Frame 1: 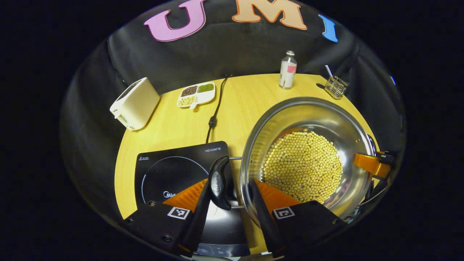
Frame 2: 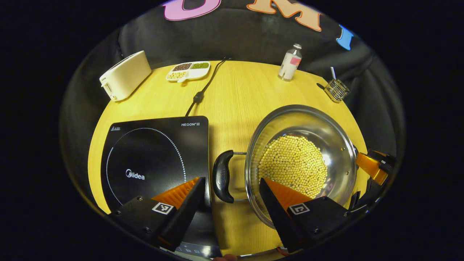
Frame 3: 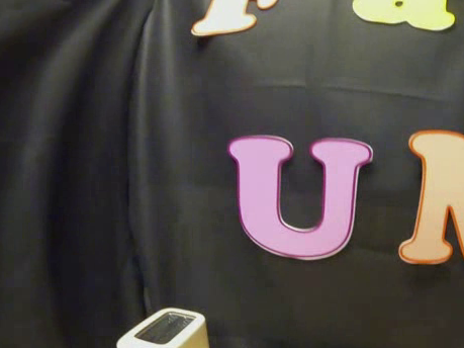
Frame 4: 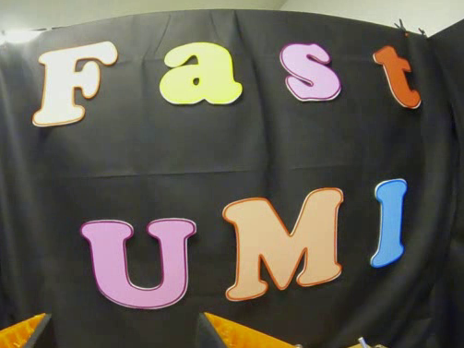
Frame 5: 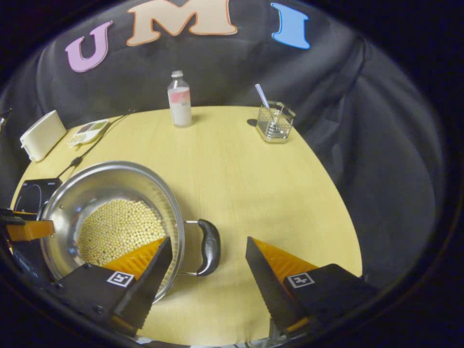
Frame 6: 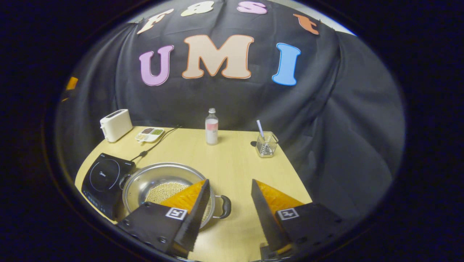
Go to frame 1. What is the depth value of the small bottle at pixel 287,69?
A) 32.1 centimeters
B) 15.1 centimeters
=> A)
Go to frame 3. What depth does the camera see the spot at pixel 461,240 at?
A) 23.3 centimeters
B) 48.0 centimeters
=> B)
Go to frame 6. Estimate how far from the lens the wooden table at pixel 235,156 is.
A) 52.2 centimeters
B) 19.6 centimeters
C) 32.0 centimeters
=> A)
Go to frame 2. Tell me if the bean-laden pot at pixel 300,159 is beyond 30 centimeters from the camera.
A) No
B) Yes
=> A)
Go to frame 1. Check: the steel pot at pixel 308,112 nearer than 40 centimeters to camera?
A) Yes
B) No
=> A)
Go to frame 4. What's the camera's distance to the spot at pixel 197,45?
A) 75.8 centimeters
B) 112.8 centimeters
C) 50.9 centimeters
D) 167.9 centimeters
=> A)
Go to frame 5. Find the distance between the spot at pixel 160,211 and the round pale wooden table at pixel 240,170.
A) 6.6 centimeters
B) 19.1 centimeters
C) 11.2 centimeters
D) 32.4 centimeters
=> B)
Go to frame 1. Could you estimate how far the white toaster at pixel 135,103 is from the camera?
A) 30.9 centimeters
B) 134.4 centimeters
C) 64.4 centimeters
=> A)
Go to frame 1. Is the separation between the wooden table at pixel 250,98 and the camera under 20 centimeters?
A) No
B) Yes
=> A)
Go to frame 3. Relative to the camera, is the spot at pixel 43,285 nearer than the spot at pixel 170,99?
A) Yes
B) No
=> A)
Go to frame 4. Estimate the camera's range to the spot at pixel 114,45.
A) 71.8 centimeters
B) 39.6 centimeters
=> A)
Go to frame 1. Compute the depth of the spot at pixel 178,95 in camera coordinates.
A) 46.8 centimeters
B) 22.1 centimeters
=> A)
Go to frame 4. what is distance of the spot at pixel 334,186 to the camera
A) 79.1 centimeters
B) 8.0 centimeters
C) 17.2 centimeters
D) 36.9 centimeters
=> A)
